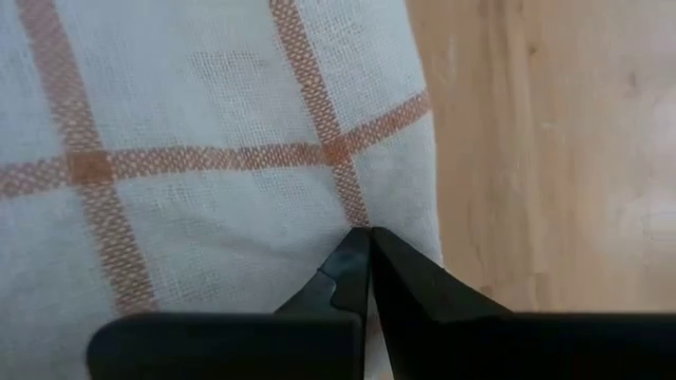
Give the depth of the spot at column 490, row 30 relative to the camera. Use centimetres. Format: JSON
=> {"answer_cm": 12}
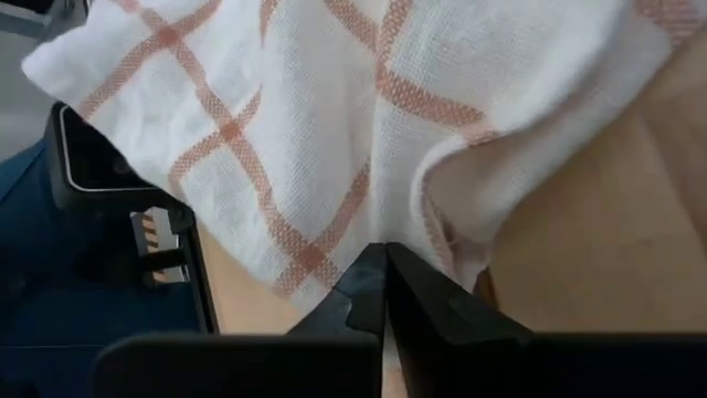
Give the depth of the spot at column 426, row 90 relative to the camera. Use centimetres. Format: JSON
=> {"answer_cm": 9}
